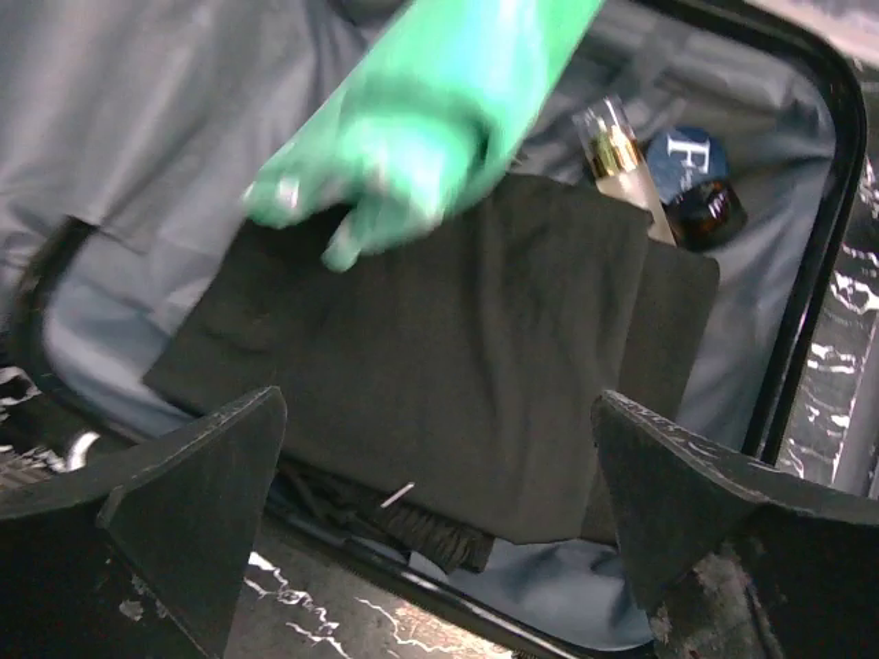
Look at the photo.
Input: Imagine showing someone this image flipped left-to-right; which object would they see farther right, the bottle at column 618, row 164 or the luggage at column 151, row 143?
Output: the luggage
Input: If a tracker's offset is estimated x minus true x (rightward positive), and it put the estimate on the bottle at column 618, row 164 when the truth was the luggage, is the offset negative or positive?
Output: positive
